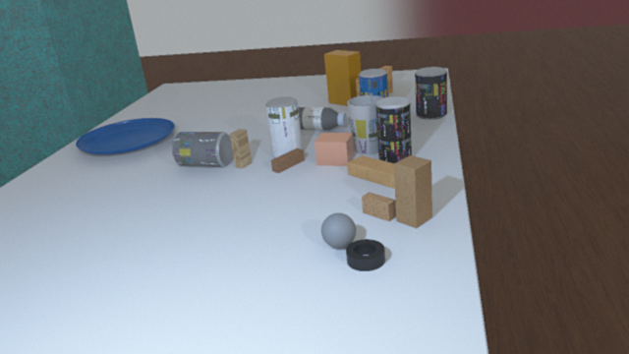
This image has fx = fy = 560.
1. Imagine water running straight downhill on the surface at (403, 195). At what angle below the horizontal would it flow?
90°
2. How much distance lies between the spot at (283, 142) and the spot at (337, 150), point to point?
4.8 inches
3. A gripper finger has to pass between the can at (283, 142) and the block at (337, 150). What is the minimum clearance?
1.9 inches
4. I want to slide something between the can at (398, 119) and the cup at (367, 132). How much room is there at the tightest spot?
0.4 inches
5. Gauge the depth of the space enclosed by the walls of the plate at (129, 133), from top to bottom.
0.7 inches
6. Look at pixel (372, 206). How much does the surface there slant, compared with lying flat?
89°
